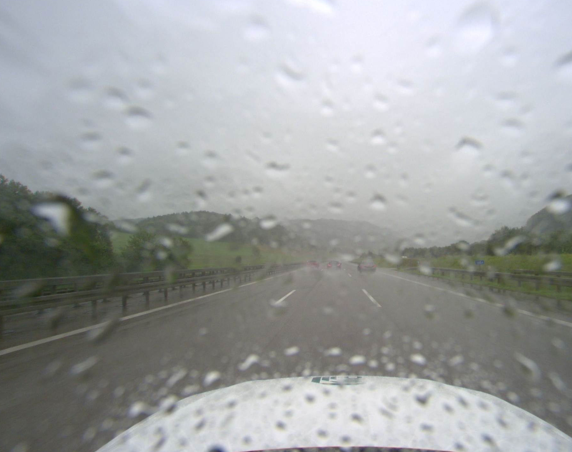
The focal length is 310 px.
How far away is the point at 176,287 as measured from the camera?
46.9 feet

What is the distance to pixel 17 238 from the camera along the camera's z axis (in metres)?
33.1

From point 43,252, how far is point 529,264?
45.6 metres

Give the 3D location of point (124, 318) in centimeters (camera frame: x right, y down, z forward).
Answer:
(-428, 255, 895)

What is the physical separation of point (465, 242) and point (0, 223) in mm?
39682

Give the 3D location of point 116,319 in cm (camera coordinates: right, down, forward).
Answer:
(-439, 252, 879)

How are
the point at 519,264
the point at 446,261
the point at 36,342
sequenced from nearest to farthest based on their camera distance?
the point at 36,342
the point at 519,264
the point at 446,261

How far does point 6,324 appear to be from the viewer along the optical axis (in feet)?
25.2

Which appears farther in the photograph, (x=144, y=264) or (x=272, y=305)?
(x=144, y=264)

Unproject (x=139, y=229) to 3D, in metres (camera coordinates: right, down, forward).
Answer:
(-23.29, 1.01, 55.21)

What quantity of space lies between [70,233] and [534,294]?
50.3m

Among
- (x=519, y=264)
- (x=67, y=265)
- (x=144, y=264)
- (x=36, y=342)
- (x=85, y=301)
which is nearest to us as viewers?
(x=36, y=342)

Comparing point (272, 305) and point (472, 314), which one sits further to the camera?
point (472, 314)

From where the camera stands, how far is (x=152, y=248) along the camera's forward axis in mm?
56317

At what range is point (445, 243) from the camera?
18296 mm

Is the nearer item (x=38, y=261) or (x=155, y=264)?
(x=38, y=261)

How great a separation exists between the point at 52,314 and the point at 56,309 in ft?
0.49

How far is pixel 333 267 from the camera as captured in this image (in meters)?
37.1

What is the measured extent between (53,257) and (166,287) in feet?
98.4

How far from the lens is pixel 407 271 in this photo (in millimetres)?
33065

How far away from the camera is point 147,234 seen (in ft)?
183

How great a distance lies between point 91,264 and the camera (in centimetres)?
4221

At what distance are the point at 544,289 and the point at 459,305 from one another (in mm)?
6676
